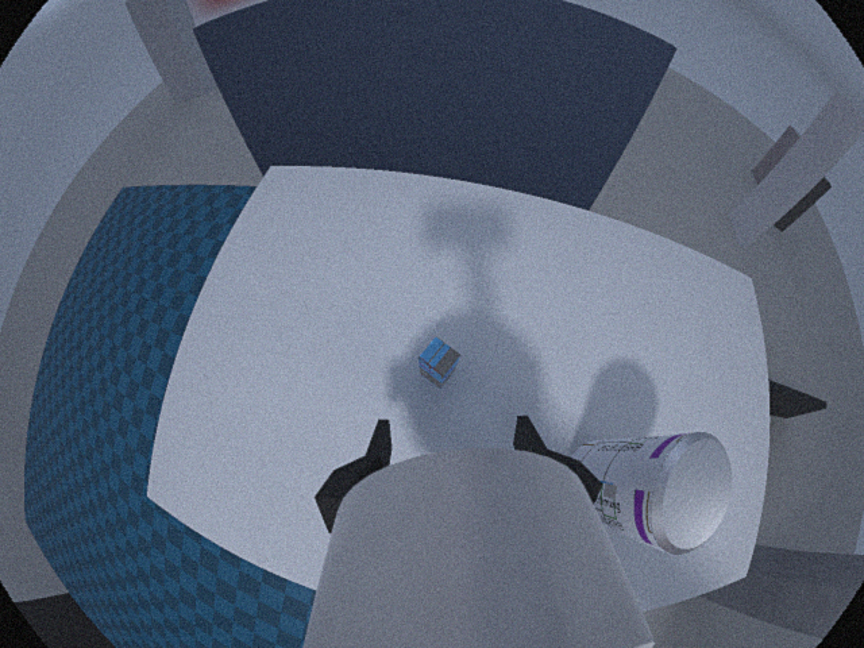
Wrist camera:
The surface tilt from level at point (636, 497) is 90 deg.
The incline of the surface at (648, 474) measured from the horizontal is 90 deg.
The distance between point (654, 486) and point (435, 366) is 0.14m.
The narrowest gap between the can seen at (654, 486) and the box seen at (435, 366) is 0.12m.
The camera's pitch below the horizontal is 70 deg.
